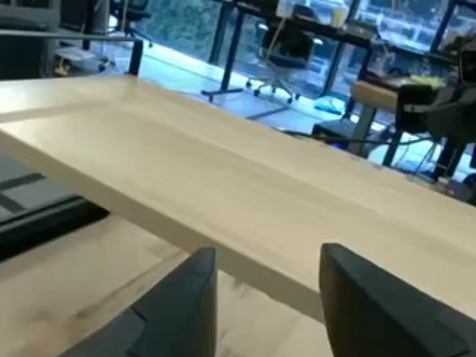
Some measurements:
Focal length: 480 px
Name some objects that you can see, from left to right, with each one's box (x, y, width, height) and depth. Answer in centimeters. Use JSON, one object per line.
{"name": "office desk", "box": [203, 4, 168, 95], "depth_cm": 429.1}
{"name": "black office chair", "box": [245, 22, 70, 81], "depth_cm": 451.8}

